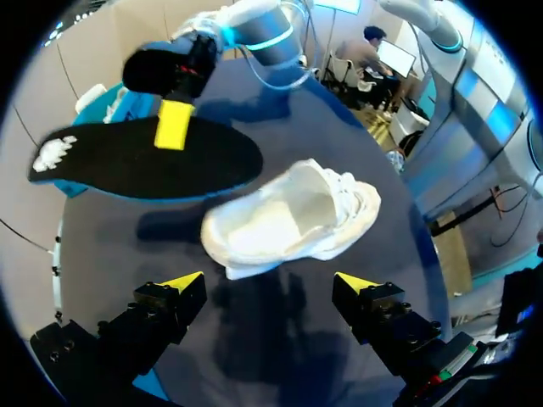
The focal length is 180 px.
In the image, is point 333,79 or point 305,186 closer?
point 305,186

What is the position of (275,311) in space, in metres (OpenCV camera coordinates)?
(0.008, 0.156, 0.238)

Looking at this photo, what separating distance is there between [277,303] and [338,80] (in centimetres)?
222.2

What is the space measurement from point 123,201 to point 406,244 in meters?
0.623

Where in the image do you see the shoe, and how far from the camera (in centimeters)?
[288,220], 27.0 centimeters

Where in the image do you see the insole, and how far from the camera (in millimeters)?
(145, 156), 105 millimeters

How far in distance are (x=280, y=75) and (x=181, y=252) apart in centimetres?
69.6

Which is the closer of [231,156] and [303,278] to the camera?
[231,156]

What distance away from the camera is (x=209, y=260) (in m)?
0.267

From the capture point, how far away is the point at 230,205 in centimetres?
20.4

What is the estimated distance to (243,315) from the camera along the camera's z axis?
0.233 meters

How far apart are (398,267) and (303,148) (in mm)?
325

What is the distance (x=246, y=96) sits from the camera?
47.9 centimetres

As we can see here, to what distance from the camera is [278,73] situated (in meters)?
0.583

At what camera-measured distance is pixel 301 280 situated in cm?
26.1

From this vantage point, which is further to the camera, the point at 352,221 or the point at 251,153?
the point at 352,221

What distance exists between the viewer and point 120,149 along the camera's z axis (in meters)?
0.094

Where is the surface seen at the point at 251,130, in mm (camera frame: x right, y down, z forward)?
(-44, -187, 403)

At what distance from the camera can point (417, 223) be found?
0.314 metres
